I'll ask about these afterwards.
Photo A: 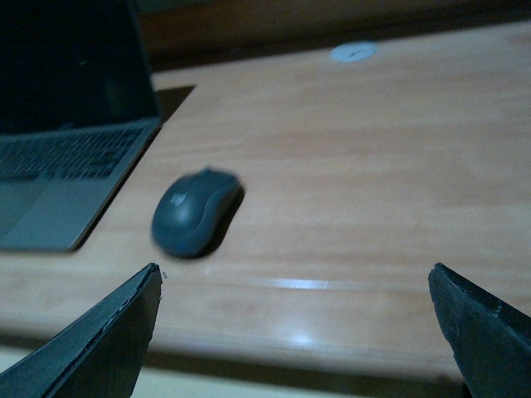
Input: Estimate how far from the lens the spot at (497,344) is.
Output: approx. 7.5 cm
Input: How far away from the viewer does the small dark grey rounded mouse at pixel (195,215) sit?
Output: approx. 25.6 cm
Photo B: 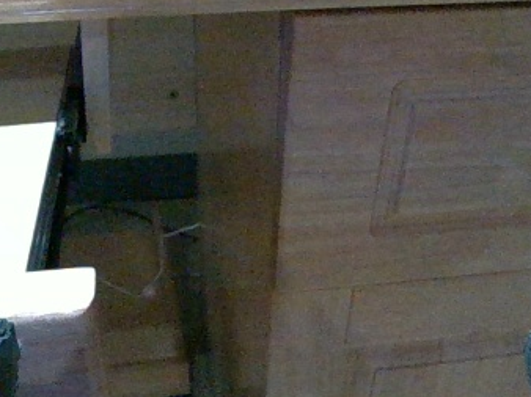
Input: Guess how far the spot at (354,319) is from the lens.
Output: approx. 47.0 cm
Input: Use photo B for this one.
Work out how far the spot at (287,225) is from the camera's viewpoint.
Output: approx. 41.1 cm
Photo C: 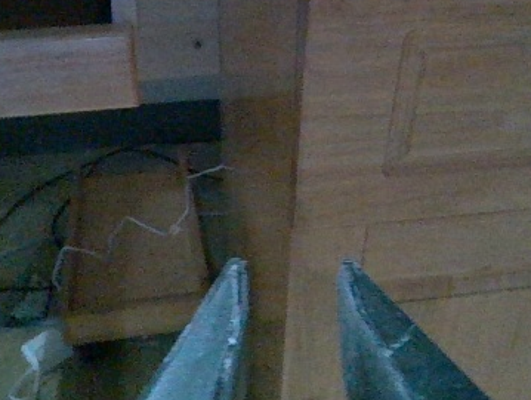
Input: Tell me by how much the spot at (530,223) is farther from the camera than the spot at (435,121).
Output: approx. 7.6 cm
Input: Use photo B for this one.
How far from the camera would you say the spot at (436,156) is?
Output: approx. 40.2 cm
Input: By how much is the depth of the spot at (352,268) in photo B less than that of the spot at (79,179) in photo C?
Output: 93.9 cm
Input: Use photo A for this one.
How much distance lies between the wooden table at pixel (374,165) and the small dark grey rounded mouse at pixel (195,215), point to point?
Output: approx. 17.9 cm
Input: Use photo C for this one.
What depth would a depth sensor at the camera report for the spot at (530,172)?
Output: approx. 44.4 cm
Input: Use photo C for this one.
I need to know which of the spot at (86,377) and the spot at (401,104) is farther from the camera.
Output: the spot at (86,377)
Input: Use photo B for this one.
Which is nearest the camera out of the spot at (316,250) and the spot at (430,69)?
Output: the spot at (430,69)
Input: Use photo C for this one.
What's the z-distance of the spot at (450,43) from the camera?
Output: approx. 36.7 cm
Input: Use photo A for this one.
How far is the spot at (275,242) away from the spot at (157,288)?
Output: approx. 17.9 cm
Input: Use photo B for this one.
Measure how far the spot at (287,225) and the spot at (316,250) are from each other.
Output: approx. 3.0 cm
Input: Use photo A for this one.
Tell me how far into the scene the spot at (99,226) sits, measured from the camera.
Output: approx. 32.2 cm
